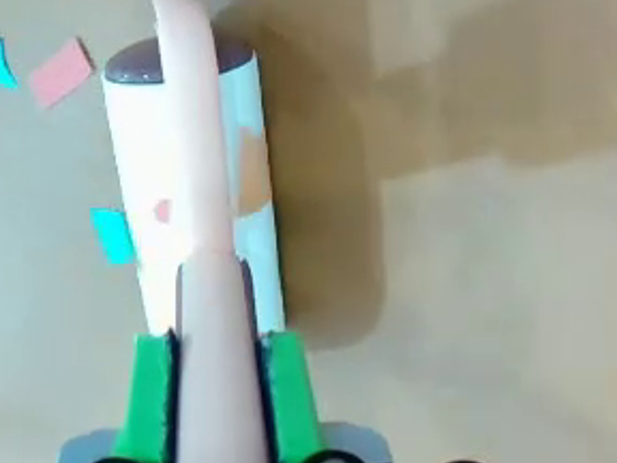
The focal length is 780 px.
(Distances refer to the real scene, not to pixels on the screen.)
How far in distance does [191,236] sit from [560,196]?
3.40 inches

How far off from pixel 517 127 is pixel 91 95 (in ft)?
0.52

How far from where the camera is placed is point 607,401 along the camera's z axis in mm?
194

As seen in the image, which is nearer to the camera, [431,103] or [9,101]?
[431,103]

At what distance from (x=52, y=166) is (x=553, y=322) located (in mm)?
209

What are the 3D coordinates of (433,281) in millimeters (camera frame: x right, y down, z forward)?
(35, 14, 213)

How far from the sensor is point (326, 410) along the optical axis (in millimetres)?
267

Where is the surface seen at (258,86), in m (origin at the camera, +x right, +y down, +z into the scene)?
(-0.013, -0.039, 0.205)

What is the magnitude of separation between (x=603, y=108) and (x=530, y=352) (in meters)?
0.07

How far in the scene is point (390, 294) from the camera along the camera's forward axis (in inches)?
8.84

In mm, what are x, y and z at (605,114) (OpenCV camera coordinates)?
(66, -25, 162)

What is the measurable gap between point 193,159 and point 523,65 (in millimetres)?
77

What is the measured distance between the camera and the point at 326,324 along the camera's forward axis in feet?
0.81

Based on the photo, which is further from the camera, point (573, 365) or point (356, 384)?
point (356, 384)

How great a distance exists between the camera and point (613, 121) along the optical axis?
161 millimetres

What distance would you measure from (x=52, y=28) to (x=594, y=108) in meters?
0.19

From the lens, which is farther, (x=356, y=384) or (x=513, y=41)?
(x=356, y=384)

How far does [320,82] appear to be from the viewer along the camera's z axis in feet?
0.67

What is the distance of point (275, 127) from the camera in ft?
0.73

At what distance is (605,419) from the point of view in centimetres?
19.6

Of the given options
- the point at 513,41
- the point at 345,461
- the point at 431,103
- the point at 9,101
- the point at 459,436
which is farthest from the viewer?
the point at 9,101

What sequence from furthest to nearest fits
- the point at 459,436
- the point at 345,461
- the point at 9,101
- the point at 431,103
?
the point at 9,101
the point at 459,436
the point at 431,103
the point at 345,461

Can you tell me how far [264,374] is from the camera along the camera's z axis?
0.14m
